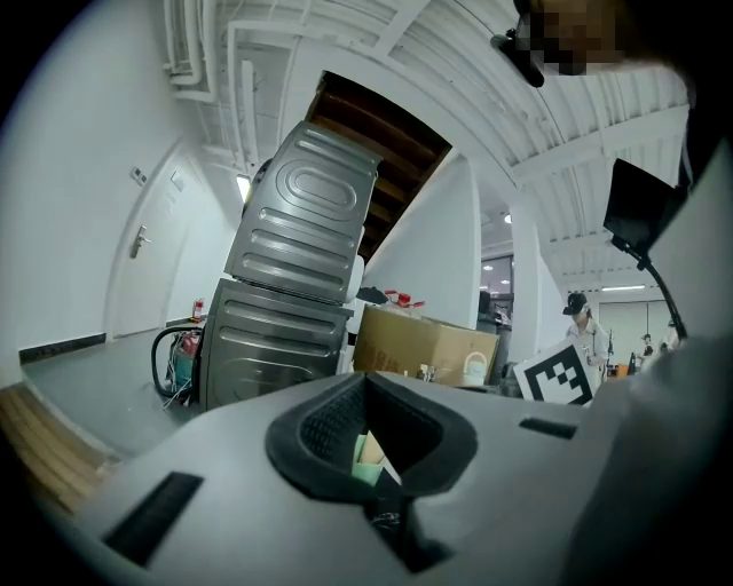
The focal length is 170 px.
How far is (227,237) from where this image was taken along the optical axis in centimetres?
280.0

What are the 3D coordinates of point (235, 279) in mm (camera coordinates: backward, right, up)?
(-531, -467, 40)

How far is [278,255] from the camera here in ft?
1.916

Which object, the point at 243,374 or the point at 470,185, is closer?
the point at 243,374

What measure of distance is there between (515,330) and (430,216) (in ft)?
4.562

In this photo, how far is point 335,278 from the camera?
676mm

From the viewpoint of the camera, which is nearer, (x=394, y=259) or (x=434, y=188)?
(x=434, y=188)

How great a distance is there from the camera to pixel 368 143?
125.6 centimetres

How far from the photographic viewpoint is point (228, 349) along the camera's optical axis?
0.491 m

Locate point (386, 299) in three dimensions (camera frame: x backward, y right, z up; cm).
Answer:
(-155.4, 18.4, -7.6)

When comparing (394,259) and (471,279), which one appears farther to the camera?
(394,259)

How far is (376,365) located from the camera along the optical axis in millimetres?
768

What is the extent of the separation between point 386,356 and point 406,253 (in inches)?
53.05

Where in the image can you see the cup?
[367,469]

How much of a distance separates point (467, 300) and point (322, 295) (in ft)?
3.028

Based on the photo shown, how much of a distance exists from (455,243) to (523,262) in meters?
0.905

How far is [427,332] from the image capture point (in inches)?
23.13

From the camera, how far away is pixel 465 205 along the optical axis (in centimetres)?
120.7
